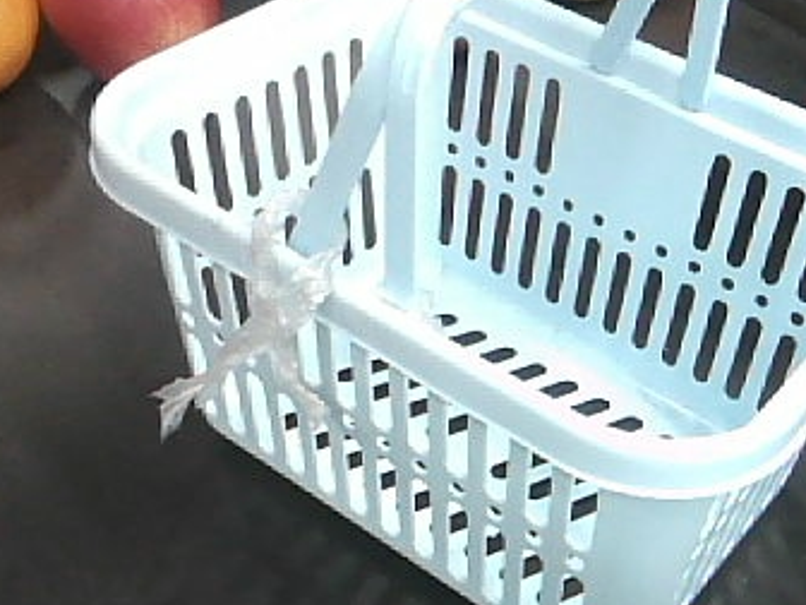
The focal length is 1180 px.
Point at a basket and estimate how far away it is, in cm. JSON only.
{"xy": [615, 265], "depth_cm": 52.0}
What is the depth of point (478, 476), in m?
0.385
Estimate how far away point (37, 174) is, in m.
0.633
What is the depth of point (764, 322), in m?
0.485
